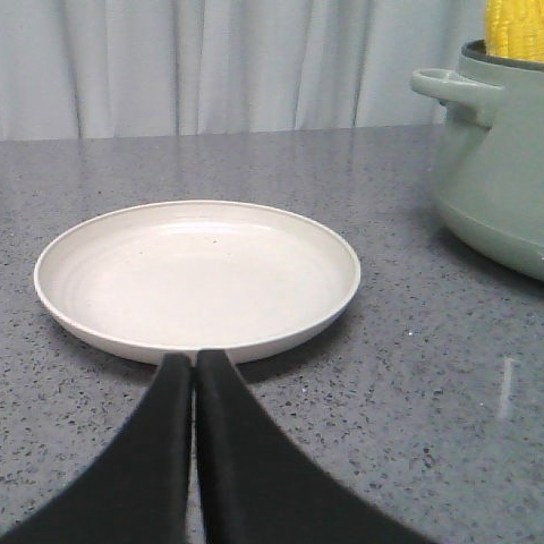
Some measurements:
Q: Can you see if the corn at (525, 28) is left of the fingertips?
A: no
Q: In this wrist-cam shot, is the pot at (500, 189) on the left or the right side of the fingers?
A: right
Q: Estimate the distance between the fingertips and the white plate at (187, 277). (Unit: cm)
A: 24.9 cm
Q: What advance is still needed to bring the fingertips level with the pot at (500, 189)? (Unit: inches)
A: 8.8 in
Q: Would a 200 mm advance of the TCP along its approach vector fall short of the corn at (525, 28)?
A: yes
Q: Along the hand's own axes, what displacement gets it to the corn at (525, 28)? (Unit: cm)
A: right 22.5 cm, up 7.1 cm, forward 29.3 cm
